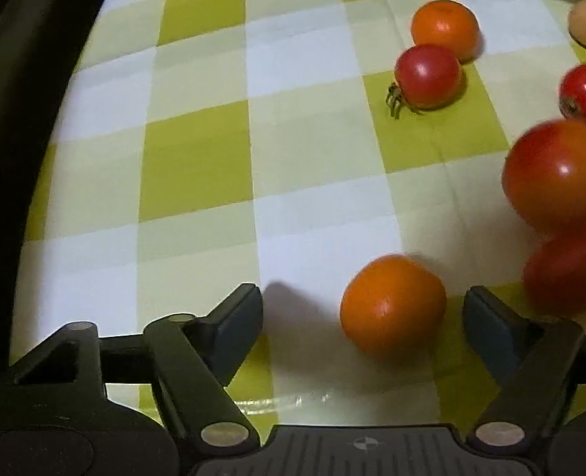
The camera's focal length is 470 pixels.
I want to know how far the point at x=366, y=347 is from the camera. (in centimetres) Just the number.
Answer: 14.6
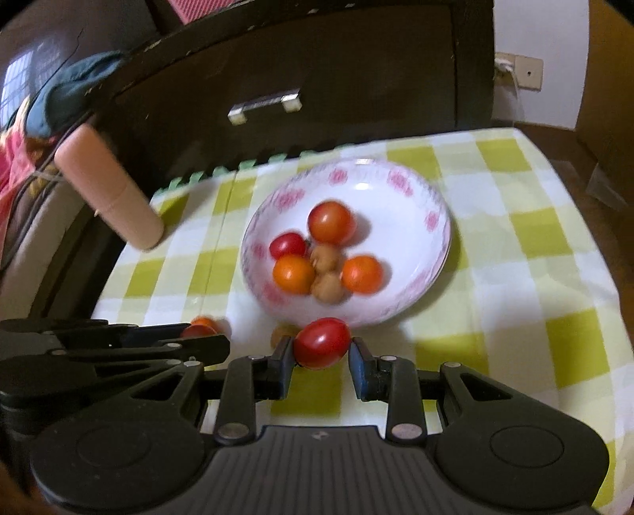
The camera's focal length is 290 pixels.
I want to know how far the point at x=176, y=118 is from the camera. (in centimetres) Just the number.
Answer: 33.3
